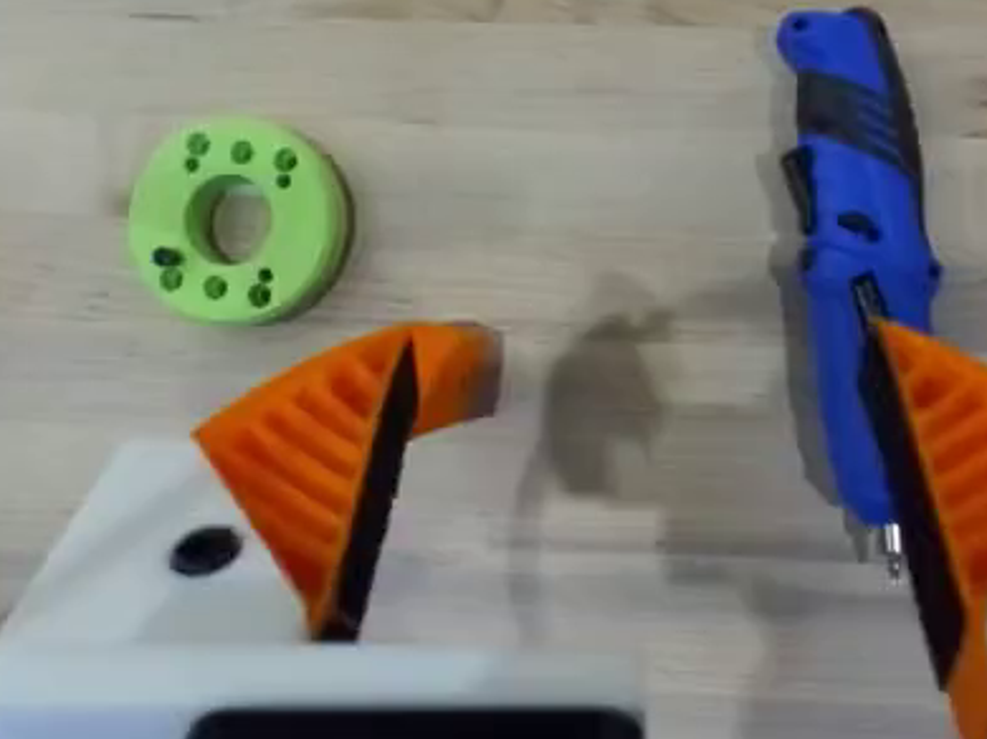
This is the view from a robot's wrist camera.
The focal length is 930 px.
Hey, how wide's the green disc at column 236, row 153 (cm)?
About 9.1 cm across.
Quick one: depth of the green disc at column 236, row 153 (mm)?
The depth is 391 mm.
